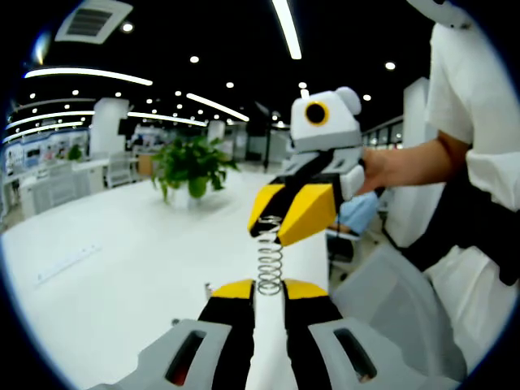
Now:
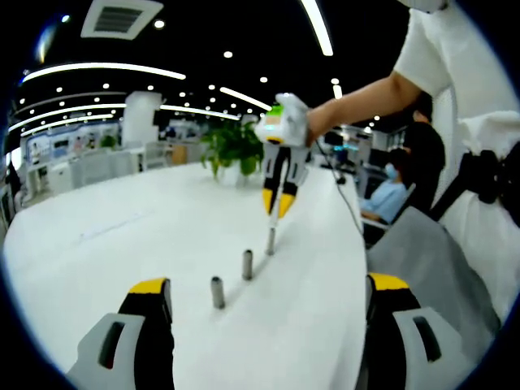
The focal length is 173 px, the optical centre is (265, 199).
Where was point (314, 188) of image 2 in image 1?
hidden
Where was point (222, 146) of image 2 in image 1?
[170, 166]
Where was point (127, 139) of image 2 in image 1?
[94, 149]
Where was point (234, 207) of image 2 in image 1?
[180, 240]
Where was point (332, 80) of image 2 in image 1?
[300, 84]
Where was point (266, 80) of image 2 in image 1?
[232, 85]
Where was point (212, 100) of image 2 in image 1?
[179, 106]
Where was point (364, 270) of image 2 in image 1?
hidden
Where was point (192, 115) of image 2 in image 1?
[160, 122]
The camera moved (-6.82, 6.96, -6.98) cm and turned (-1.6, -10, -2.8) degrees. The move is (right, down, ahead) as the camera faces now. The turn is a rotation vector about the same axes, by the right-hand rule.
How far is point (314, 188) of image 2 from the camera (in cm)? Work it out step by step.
Match in image 1: hidden, so can't triangulate
Depth by eye ≈ 91.0 cm
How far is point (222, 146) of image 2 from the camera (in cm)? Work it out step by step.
Match in image 1: (170, 166)
Lens distortion: too large to triangulate
Depth by eye ≈ 69.7 cm
